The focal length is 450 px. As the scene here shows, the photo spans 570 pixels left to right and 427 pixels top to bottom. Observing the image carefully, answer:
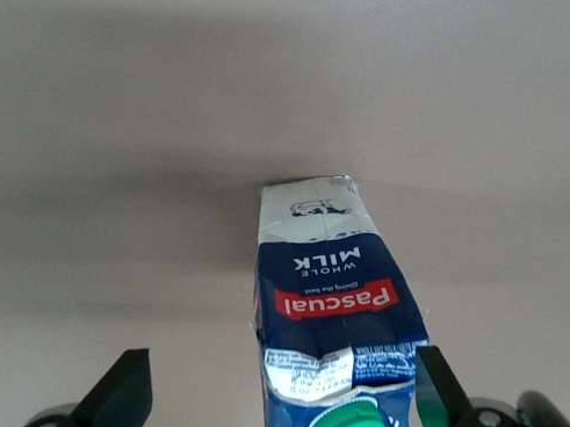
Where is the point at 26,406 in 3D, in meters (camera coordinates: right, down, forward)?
(-0.252, 0.188, 0.461)

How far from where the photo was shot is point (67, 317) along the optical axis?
41.4cm

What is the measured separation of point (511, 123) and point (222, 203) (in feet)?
0.773

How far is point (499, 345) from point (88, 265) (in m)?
0.386

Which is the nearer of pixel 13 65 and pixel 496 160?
pixel 13 65

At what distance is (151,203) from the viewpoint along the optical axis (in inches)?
14.39

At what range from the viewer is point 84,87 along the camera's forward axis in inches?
12.81

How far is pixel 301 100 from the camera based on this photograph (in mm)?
328

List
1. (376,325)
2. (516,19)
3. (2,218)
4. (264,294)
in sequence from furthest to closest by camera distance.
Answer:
(2,218) → (516,19) → (264,294) → (376,325)

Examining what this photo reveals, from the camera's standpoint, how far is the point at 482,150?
1.127 feet

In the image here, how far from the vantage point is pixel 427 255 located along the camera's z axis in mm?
386

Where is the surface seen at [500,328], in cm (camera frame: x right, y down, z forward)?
(20.7, 11.1, 42.2)

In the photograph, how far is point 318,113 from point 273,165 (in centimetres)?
5.4

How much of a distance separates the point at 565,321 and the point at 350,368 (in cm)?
35.0

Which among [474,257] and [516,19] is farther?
[474,257]

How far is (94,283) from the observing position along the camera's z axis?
0.399 metres

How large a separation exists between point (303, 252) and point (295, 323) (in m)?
0.061

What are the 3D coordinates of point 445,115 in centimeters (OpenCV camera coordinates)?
(12.2, -7.5, 33.2)

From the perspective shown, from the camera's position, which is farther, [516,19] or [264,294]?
[516,19]

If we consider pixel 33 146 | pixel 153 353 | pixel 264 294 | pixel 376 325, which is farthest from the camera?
pixel 153 353

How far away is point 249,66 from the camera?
31.8 centimetres

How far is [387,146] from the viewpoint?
34.3 cm

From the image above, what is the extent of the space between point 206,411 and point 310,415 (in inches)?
12.62
